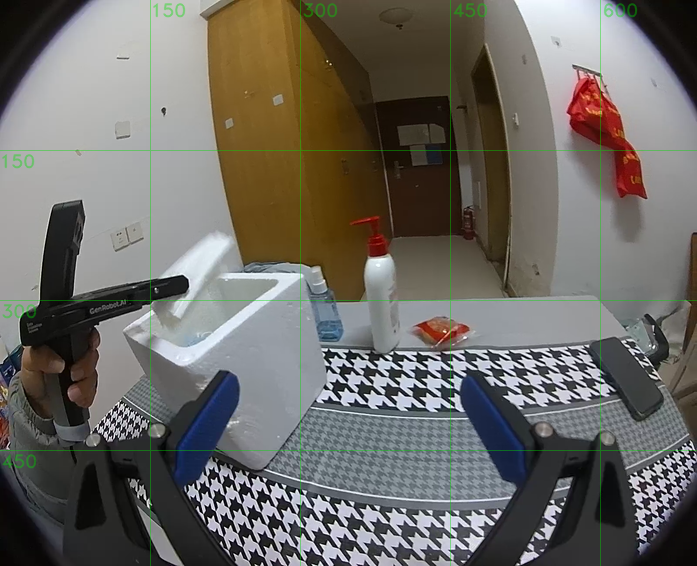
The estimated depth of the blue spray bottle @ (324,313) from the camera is 440 millimeters.
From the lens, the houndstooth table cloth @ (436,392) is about 312 millimeters away.
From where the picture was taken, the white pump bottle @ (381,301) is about 364 millimeters away.
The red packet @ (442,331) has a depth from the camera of 388 millimeters.
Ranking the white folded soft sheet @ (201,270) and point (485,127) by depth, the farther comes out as point (485,127).
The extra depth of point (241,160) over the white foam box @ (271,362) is 1111 millimeters.
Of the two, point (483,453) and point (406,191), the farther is point (406,191).
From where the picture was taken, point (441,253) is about 3026 millimeters away.
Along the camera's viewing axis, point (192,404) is 78 millimeters out.
